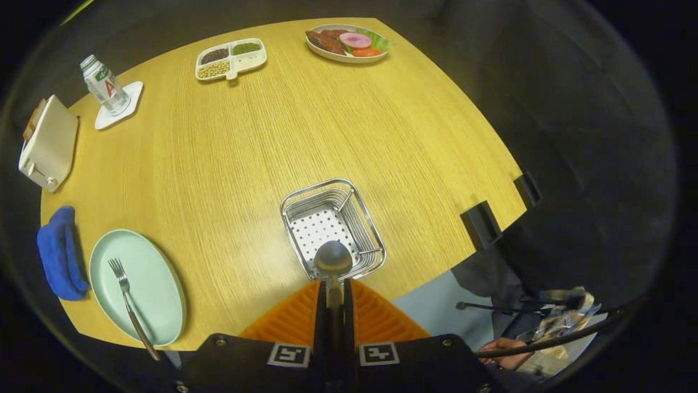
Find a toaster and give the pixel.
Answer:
[49, 143]

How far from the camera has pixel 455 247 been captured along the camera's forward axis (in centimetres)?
30.1

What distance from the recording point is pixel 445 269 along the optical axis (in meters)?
0.285

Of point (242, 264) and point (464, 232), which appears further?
point (464, 232)

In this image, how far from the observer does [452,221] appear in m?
0.318

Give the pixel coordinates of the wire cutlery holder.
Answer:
[368,222]

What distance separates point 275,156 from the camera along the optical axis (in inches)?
12.69

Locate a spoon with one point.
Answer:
(333, 260)

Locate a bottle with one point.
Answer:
(104, 85)

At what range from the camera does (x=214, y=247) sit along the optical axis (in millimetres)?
255

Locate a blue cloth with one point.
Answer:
(60, 252)

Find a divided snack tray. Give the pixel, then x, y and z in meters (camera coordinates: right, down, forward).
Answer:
[231,58], at (-0.256, -0.347, 0.364)

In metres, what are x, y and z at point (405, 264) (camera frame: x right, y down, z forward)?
(0.074, 0.101, 0.282)

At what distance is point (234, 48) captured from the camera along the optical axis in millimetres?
379

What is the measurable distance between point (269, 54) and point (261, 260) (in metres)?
0.493

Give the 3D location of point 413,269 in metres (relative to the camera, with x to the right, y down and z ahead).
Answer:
(0.084, 0.110, 0.280)

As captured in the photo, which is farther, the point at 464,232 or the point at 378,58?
the point at 378,58

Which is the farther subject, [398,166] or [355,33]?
[355,33]

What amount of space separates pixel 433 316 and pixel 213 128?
1256mm

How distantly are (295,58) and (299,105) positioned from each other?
0.582 ft

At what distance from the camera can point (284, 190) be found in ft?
0.996

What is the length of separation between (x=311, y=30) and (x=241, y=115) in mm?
344

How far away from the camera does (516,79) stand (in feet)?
1.364
